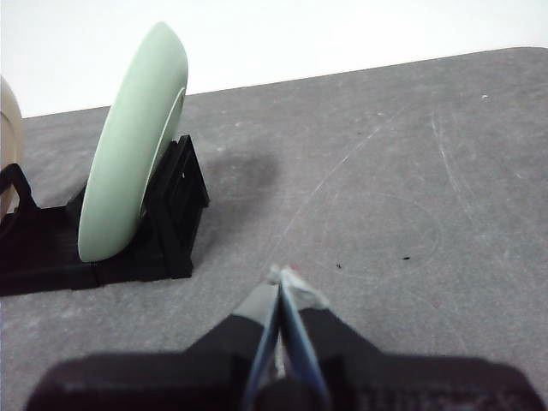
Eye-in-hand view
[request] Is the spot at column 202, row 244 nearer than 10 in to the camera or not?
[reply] No.
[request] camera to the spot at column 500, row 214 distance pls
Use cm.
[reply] 32 cm.
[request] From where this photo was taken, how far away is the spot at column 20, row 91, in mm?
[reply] 756 mm.
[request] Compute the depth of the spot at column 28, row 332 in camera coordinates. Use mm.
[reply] 292 mm.
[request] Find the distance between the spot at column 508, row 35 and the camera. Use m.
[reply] 0.70 m.
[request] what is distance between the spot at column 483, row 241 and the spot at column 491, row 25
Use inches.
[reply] 22 in.
